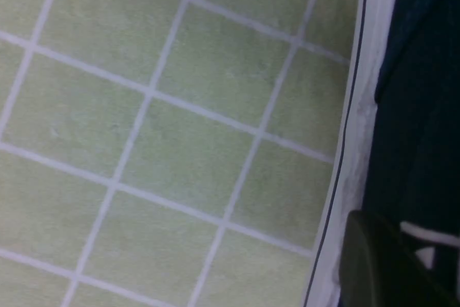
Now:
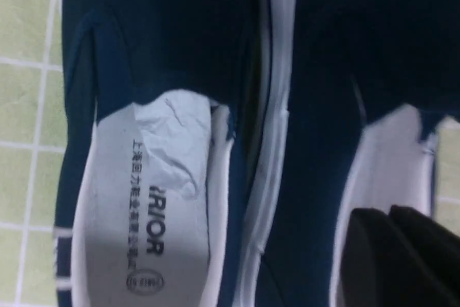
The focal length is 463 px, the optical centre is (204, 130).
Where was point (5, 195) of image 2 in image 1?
[212, 185]
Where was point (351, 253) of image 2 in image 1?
on the gripper
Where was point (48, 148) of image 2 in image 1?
[274, 140]
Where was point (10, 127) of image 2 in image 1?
[239, 105]
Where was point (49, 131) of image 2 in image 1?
[281, 121]
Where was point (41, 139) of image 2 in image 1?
[270, 127]
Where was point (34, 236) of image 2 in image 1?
[231, 243]
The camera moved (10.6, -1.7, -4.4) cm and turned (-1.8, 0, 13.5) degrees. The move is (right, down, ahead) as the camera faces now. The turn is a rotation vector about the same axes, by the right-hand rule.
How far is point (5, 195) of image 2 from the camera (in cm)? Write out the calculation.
Match in image 1: (212, 185)
Lens distortion: small
Without the rotation = (212, 185) rotated by (1.8, 0, -13.5) degrees = (223, 167)
Disparity in x = 223 - 5 = 218 px
Pixels from centre = 223 - 204 = 19 px
Depth = (focal length · move right - pixels from centre · move ahead) / disparity = (463 · 10.6 - 19 · (-4.4)) / 218 = (4907.8 - (-83.6)) / 218 = 4991.4 / 218 = 22.9 cm
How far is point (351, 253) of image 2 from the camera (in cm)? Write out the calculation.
Match in image 1: it moves with the camera, so can't triangulate
Depth by eye ≈ 11.2 cm
